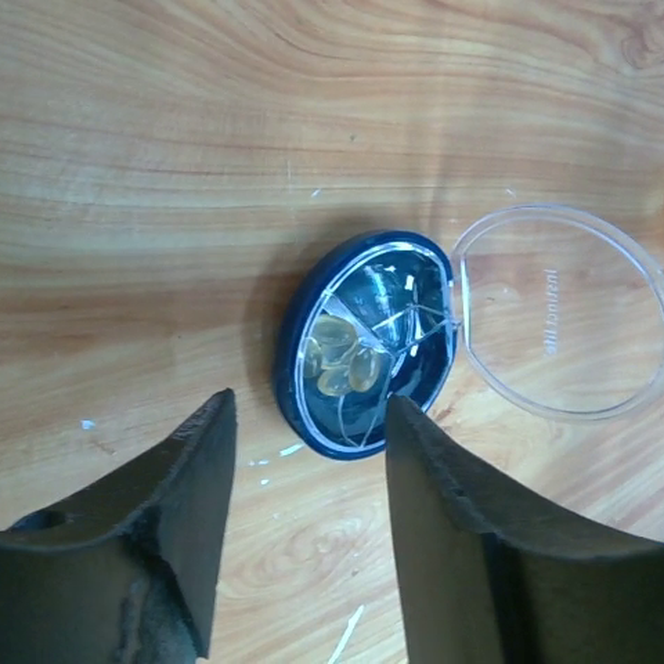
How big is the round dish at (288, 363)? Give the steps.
Physical size ≈ 7.2 cm
Edges: (365, 234), (365, 457)
Size in the image = 457 - 234 = 223 px
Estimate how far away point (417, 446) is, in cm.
10.9
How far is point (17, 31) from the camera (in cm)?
11.7
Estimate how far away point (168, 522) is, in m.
0.08
